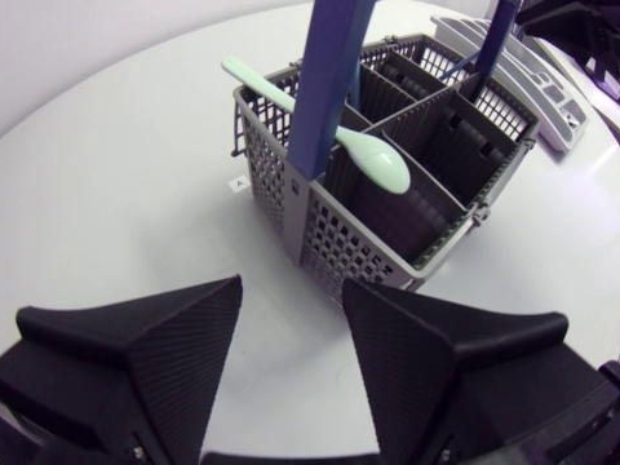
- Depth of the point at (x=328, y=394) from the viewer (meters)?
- 0.195 m
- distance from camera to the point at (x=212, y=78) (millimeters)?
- 345 mm
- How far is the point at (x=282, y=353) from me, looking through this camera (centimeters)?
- 20.7 cm
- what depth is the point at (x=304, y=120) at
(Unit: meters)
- 0.111 m
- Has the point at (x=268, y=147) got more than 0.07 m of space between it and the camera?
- yes
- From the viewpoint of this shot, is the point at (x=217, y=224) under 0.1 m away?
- no
